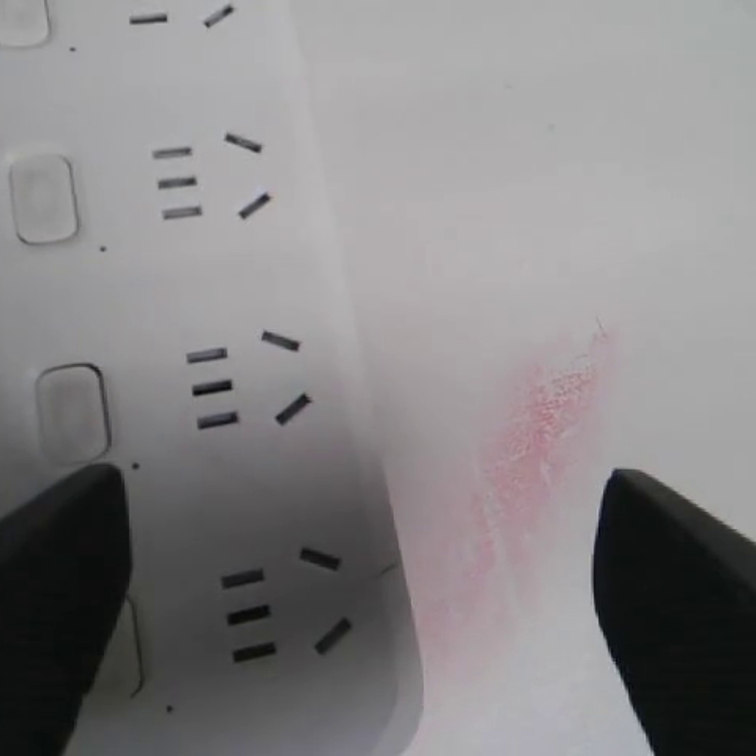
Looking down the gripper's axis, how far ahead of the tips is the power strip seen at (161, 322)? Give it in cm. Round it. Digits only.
4
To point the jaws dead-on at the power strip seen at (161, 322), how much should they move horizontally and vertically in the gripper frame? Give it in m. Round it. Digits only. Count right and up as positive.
-0.04, 0.03
